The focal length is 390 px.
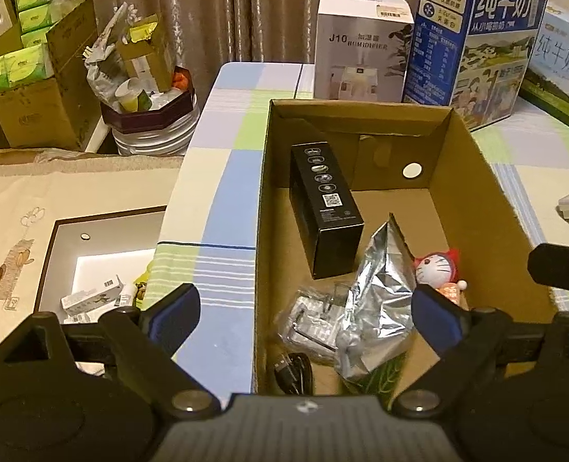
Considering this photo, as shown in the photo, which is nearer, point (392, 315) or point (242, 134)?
point (392, 315)

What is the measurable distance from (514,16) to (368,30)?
0.231 meters

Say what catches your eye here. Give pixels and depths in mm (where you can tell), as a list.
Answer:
- open brown cardboard box [483,199]: 340 mm
- crumpled silver foil pouch [377,303]: 324 mm
- tall black carton [325,205]: 365 mm
- checked-cloth desk [213,189]: 494 mm
- small red-and-white cat figurine [439,269]: 357 mm
- black cable [294,373]

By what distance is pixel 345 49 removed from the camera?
491 mm

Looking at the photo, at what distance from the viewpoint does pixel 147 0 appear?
1.368 meters

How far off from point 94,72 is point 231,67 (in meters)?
0.501

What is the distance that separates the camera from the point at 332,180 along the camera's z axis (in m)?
0.386

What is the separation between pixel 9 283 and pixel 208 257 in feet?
1.997

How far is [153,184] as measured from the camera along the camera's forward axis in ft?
2.907

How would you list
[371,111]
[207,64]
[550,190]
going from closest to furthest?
1. [371,111]
2. [550,190]
3. [207,64]

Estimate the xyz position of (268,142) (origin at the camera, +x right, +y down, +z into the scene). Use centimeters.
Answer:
(-1.6, -8.5, 36.9)

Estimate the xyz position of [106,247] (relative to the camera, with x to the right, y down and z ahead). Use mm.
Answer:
(-365, 40, 733)

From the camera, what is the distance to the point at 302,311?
1.141 feet

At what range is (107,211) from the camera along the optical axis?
83.7cm

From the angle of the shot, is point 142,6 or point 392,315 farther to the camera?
point 142,6

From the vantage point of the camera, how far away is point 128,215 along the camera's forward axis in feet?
2.266

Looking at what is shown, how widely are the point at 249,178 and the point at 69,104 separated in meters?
0.783

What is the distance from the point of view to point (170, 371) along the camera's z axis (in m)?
0.072
